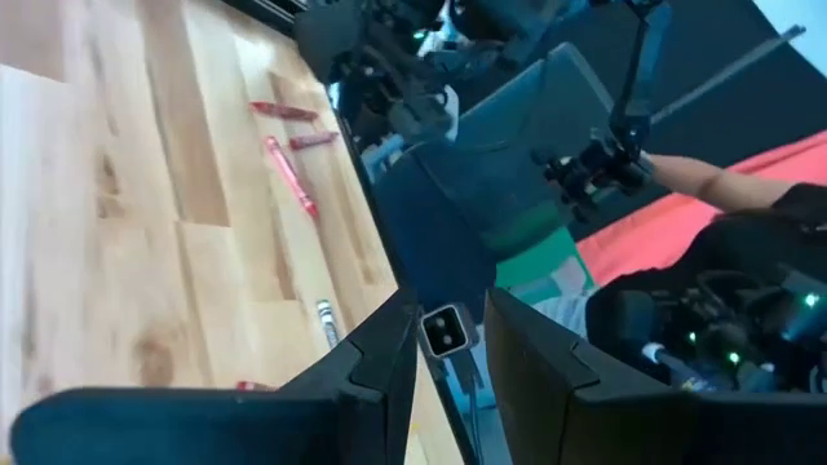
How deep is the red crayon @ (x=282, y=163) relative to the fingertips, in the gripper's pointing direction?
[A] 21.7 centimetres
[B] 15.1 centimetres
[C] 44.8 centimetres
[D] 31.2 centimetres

[D]

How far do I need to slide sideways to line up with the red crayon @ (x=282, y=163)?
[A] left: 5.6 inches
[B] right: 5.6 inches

[A]

